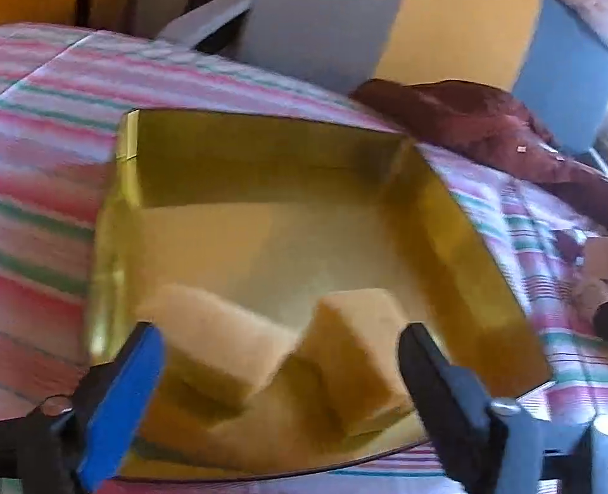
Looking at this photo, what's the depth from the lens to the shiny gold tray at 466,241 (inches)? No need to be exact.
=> Estimated at 12 in.
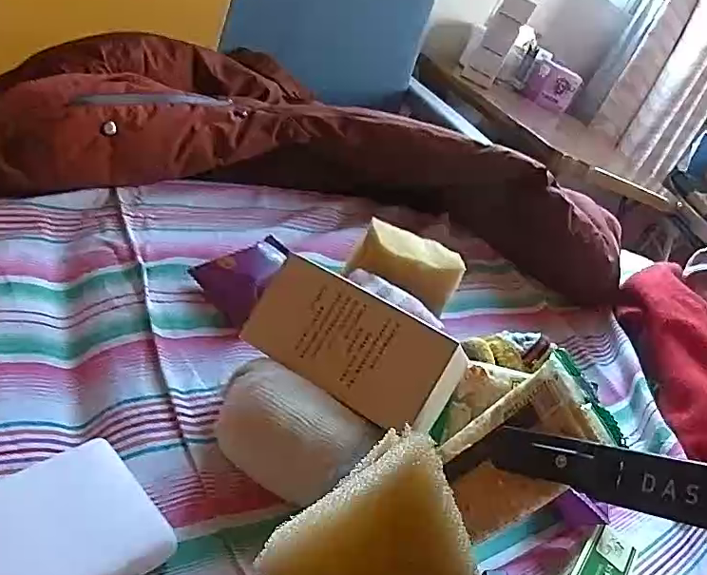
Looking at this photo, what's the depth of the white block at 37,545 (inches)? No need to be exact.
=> Estimated at 7 in.
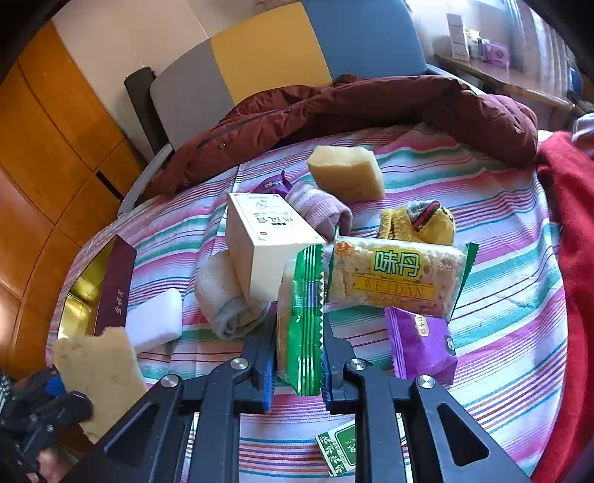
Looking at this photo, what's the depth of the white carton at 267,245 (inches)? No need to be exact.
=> Estimated at 5 in.
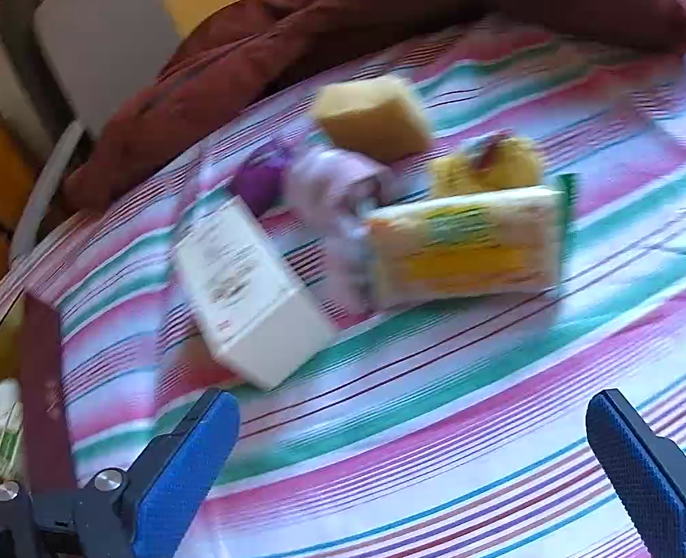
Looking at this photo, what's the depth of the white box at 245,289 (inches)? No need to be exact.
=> Estimated at 8 in.
